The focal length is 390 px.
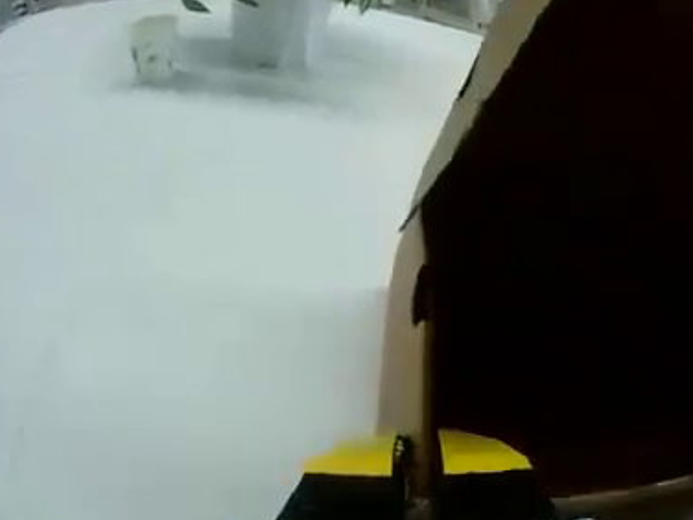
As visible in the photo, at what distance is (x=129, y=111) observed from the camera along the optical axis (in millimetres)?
389

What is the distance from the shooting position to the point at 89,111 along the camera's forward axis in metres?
0.385

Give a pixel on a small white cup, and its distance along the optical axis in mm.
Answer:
(153, 39), 398 mm

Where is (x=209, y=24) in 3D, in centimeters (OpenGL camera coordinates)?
(-29.5, 46.5, -65.1)

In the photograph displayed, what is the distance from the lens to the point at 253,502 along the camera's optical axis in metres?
0.160

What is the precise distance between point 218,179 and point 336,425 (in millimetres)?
222

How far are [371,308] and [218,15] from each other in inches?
31.33

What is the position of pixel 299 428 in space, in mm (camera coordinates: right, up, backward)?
(-27, -87, -190)

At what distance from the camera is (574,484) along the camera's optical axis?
6.69 inches

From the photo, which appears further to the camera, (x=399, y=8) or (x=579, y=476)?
(x=399, y=8)

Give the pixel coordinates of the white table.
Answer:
(80, 260)

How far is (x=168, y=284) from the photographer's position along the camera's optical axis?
9.46 inches

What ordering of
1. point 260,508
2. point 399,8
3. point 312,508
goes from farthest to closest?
point 399,8 → point 260,508 → point 312,508

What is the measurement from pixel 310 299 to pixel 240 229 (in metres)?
0.080

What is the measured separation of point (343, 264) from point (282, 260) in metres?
0.042

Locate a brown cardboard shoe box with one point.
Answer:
[411, 343]

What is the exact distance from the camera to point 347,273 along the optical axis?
10.46 inches

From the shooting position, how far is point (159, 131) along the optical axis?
36.1 centimetres

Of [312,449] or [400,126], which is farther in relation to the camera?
[400,126]

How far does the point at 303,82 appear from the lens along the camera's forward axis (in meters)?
0.477
